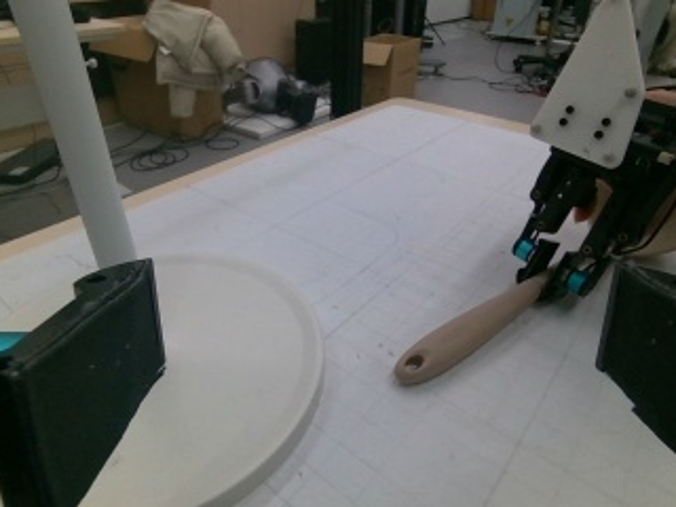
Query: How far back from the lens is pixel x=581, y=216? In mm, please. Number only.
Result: 335
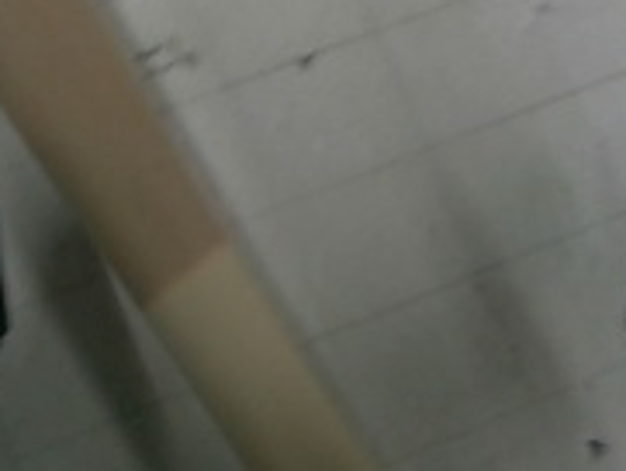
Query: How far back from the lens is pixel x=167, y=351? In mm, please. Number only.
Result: 108
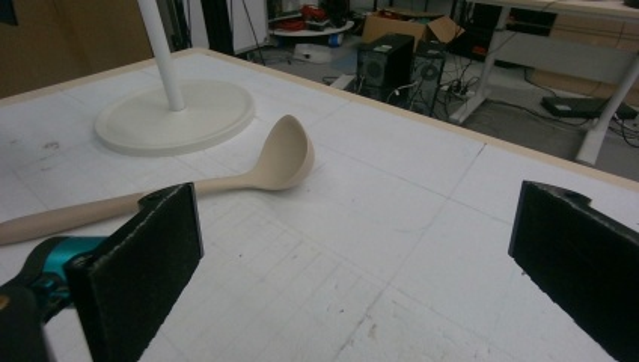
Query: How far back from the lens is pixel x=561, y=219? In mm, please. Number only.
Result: 72
